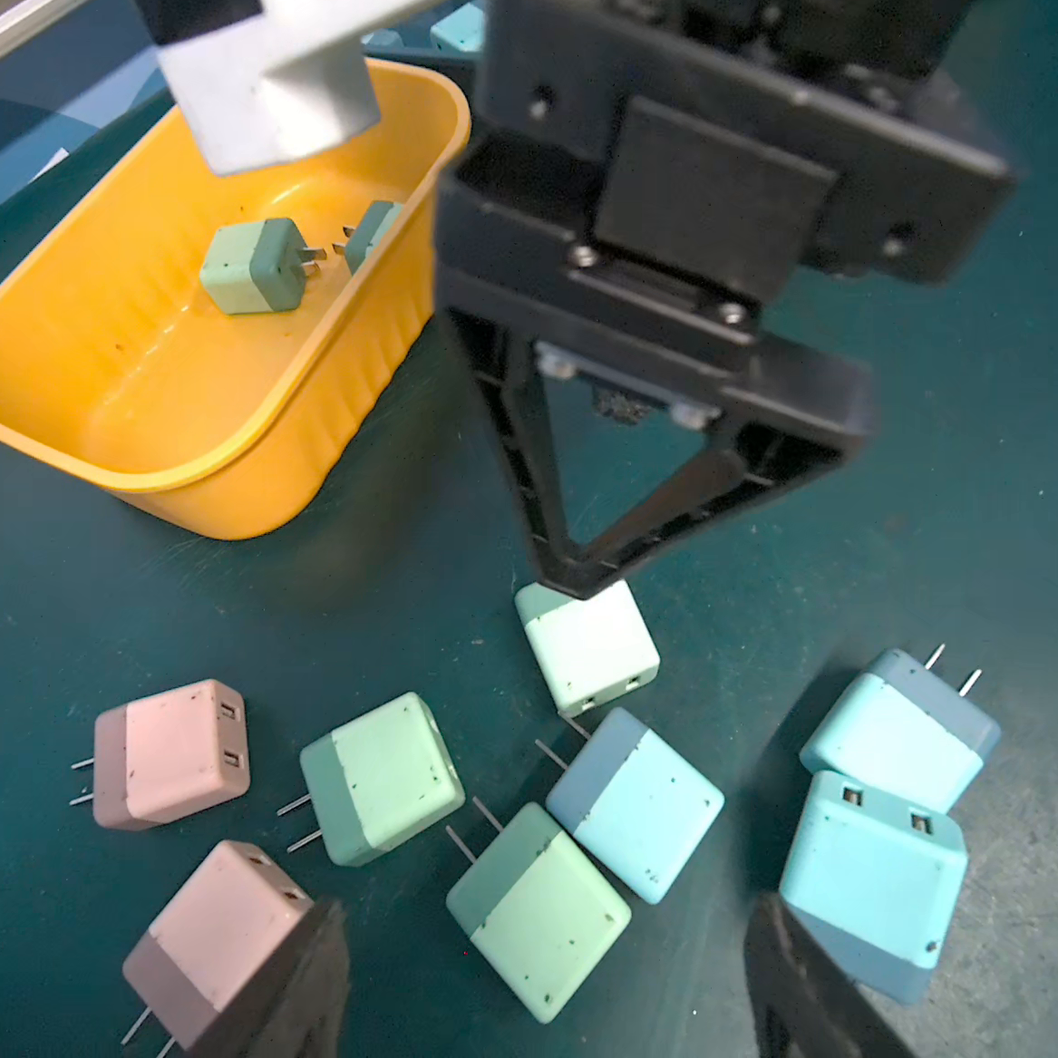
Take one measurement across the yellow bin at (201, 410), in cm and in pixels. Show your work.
Physical size ≈ 15.9 cm
Edge pixels: (100, 182), (394, 372)
Size in pixels = √((394 - 100)² + (372 - 182)²) = 350 px
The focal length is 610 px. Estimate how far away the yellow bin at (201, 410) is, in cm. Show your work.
Depth = focal length · physical size / size in pixels = 610 · 15.9 / 350 = 27.7 cm
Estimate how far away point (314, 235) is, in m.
0.340
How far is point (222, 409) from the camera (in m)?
0.297
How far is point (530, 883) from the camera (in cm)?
18.3
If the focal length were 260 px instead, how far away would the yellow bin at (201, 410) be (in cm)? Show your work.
Depth = focal length · physical size / size in pixels = 260 · 15.9 / 350 = 11.8 cm
